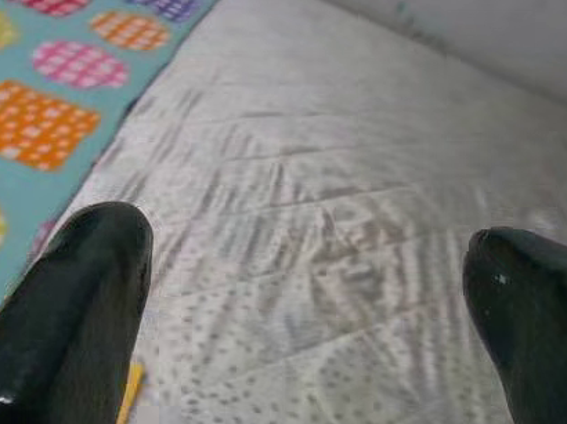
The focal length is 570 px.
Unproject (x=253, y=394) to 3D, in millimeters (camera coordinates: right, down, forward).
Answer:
(-25, 156, 480)

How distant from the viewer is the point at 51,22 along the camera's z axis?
81.4cm

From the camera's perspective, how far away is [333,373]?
526mm

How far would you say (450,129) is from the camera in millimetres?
1057

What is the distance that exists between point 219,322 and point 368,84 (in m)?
0.683

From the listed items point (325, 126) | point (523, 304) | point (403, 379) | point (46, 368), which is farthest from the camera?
point (325, 126)

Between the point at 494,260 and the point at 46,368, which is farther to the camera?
the point at 494,260

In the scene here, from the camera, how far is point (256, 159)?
0.747m

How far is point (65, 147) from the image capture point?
0.626 m

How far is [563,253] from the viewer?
0.086m

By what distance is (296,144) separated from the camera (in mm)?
811

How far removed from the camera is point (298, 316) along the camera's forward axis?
1.846 feet

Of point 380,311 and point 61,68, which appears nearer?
point 380,311

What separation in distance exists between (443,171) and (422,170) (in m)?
0.045

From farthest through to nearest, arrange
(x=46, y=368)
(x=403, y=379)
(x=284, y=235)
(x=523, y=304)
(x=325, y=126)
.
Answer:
(x=325, y=126) > (x=284, y=235) > (x=403, y=379) > (x=523, y=304) > (x=46, y=368)

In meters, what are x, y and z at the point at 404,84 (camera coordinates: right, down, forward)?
(0.245, -0.257, 1.141)

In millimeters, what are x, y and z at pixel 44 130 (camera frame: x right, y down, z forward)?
(-271, -92, 633)

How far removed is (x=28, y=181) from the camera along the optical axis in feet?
1.856

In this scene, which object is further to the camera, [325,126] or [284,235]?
[325,126]

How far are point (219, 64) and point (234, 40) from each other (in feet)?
0.374

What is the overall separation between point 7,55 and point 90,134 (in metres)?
0.177

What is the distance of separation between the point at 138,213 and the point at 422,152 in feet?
2.898

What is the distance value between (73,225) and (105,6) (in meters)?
0.926
